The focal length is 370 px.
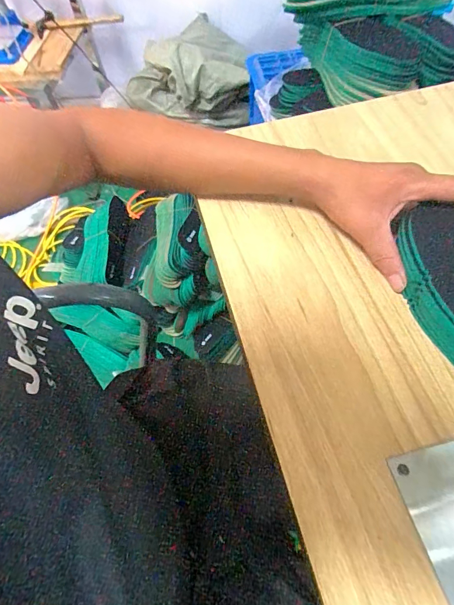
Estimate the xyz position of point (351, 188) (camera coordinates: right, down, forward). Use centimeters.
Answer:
(10.4, -9.6, 30.2)

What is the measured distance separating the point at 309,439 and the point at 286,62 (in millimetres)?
955

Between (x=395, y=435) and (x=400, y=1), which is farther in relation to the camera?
(x=400, y=1)

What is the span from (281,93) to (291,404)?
68.2cm

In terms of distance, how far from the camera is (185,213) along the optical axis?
0.88m

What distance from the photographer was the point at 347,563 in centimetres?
23.1

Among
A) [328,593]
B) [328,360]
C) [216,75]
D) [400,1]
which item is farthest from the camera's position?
[216,75]

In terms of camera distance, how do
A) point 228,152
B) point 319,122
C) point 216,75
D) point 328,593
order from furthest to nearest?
point 216,75
point 319,122
point 228,152
point 328,593

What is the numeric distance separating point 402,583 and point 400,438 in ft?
0.26

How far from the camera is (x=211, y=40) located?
4.072ft

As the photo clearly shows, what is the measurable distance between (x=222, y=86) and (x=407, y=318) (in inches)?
41.20

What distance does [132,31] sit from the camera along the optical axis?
149.6cm

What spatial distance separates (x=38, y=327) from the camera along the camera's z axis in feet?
0.81

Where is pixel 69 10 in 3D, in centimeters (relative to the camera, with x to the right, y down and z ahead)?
(-54.0, -100.2, 119.5)

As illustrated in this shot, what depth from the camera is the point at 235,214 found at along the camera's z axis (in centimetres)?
36.6

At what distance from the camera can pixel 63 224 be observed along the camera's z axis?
1315 millimetres

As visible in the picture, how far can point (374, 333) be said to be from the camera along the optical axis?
299 mm

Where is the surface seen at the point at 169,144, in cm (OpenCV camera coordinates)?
(-5.3, -14.6, 33.0)

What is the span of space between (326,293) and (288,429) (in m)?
0.12

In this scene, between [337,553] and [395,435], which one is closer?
[337,553]

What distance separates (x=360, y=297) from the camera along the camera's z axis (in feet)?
1.03

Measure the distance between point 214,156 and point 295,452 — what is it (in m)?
0.25

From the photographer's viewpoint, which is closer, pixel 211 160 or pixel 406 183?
pixel 406 183
